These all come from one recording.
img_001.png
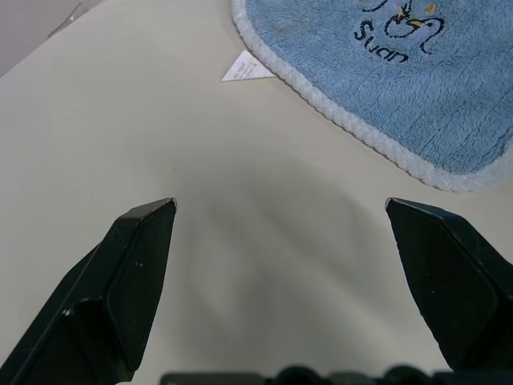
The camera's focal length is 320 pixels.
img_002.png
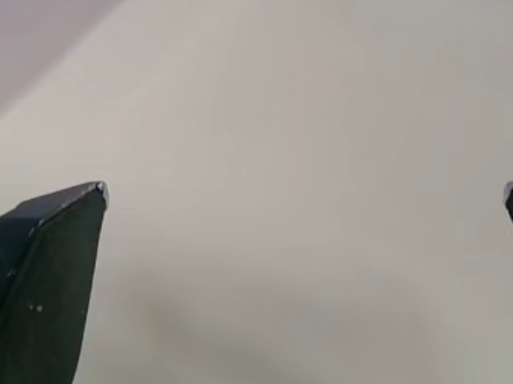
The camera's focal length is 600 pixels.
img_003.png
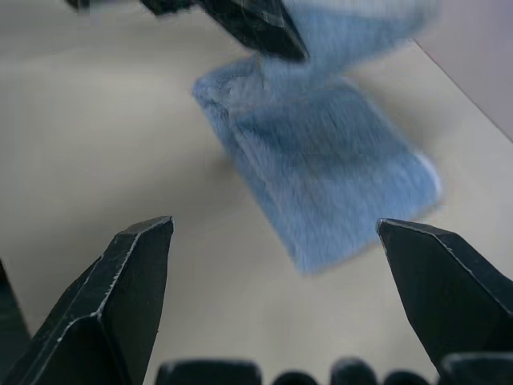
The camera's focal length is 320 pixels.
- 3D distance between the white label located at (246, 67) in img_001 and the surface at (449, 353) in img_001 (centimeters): 18.3
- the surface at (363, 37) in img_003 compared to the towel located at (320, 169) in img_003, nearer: surface at (363, 37) in img_003
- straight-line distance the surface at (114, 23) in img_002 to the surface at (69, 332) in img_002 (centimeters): 24.9
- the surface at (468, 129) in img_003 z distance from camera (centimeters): 26.7
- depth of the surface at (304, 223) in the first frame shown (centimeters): 15.5
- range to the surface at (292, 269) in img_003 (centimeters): 21.0
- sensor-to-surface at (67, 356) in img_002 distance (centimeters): 8.3
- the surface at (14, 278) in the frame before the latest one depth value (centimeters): 6.7
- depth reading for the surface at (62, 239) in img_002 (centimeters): 8.1
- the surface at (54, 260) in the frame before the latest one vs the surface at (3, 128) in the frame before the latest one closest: surface at (54, 260) in the frame before the latest one
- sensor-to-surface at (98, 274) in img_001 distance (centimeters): 6.2
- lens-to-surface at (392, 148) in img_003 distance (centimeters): 24.7
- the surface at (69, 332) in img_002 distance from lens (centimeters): 8.4
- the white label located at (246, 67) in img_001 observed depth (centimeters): 20.1
